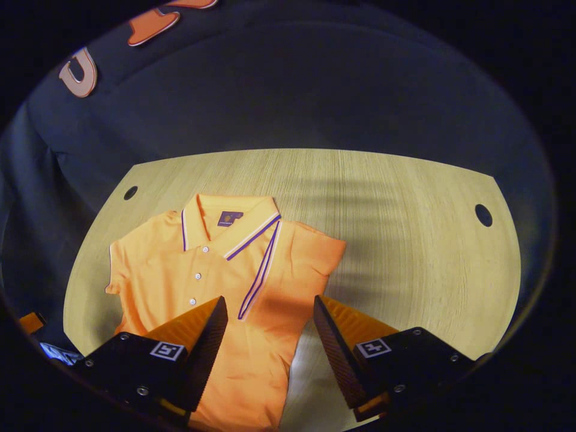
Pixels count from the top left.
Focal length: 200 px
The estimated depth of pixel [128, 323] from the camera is 0.178 m.
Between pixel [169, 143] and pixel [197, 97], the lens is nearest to pixel [197, 97].
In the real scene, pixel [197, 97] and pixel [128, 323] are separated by 0.458 m, point to point.
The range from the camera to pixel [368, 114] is 0.255 m.
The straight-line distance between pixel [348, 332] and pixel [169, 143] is 0.532 m.
